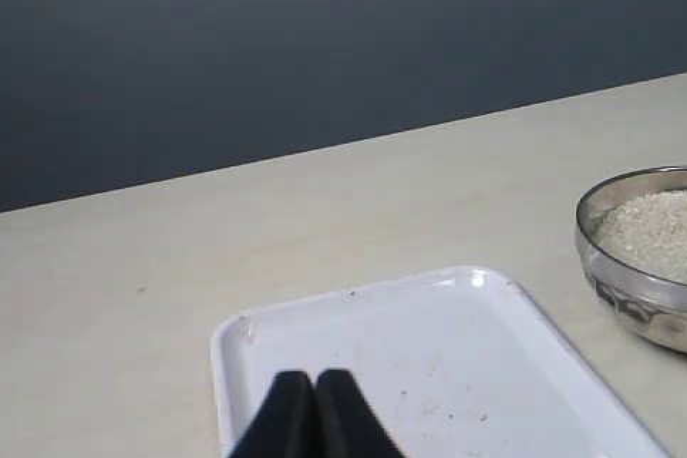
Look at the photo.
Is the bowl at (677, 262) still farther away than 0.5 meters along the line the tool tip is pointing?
No
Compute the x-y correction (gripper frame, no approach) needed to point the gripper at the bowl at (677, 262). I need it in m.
0.224 meters right / 0.093 meters down
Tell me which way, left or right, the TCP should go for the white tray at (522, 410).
Right
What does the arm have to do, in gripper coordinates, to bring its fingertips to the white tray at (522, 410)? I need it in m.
0.115 meters right / 0.147 meters down / 0.219 meters forward
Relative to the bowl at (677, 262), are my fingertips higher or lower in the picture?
Lower
